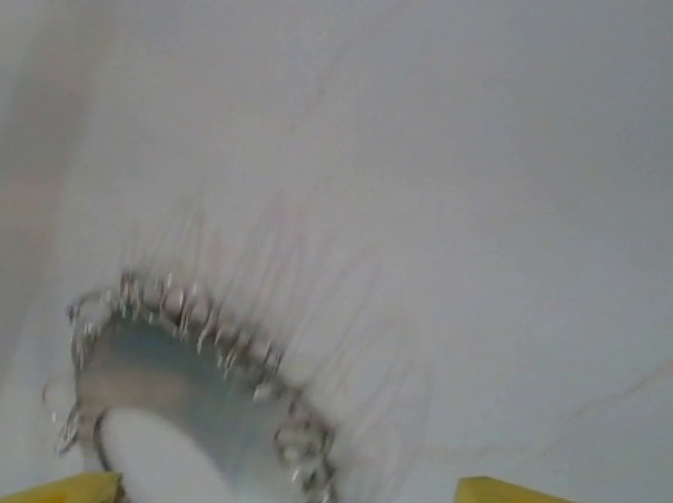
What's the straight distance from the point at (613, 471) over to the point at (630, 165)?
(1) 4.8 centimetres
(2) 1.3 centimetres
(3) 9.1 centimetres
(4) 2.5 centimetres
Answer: 3
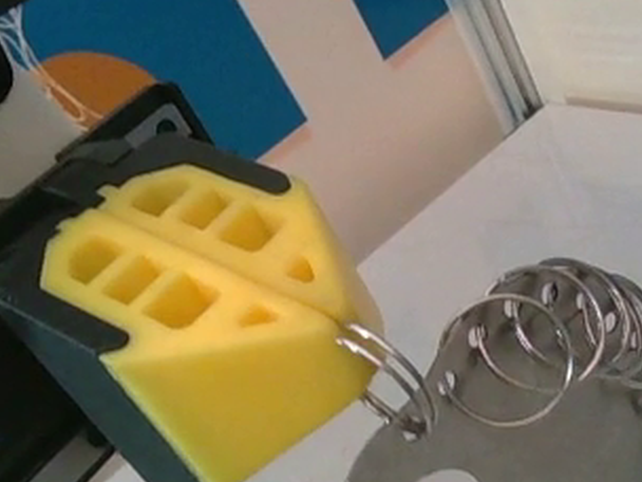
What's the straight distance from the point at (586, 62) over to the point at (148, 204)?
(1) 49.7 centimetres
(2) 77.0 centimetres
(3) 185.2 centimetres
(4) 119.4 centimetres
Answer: 2
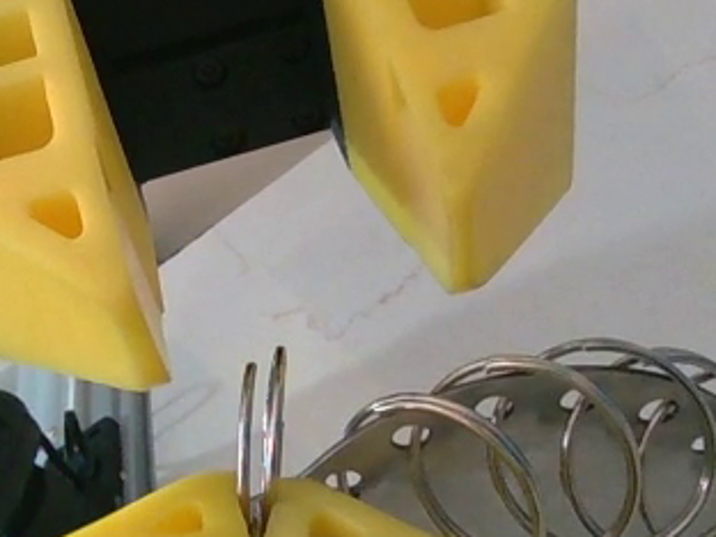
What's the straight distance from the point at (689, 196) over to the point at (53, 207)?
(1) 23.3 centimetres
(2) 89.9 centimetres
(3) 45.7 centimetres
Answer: 3
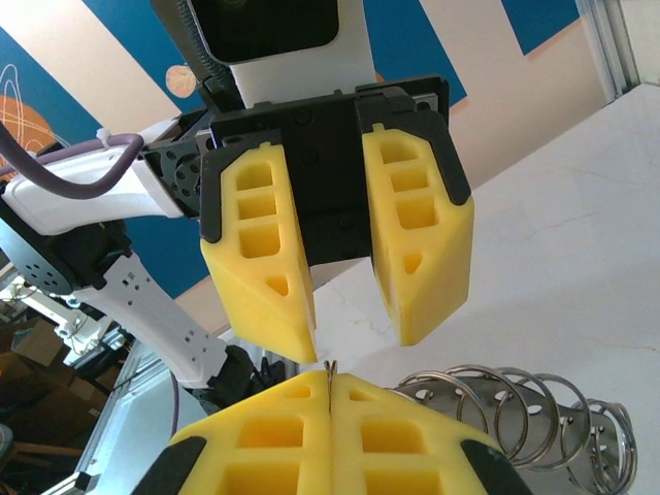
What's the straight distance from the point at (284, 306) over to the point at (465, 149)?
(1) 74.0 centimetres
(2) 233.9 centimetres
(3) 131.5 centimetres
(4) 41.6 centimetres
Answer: 1
